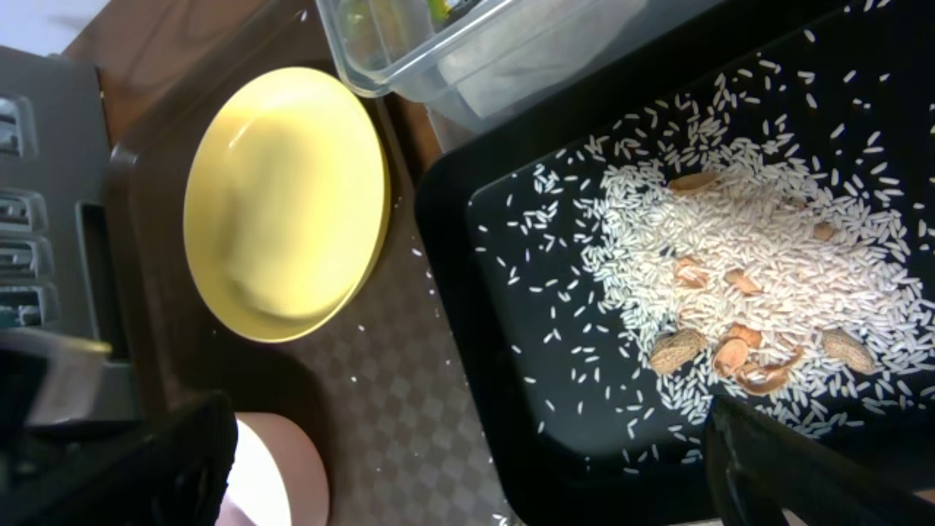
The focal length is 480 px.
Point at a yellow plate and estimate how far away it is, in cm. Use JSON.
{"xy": [287, 195], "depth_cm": 33.2}
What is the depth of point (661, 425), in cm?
22.1
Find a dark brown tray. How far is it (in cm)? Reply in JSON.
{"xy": [365, 385], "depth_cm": 29.8}
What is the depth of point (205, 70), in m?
0.379
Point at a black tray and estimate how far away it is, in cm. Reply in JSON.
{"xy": [570, 487], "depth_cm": 23.8}
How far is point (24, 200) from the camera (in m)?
0.380
